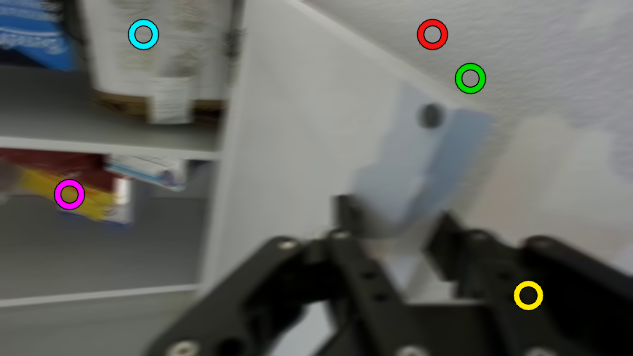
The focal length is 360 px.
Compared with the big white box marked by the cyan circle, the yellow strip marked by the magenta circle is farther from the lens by 14.9 cm.
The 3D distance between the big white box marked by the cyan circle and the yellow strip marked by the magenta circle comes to 31.7 cm.
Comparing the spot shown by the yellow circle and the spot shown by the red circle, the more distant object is the spot shown by the red circle.
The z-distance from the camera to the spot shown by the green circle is 22.2 cm.
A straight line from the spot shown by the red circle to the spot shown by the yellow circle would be 20.8 cm long.
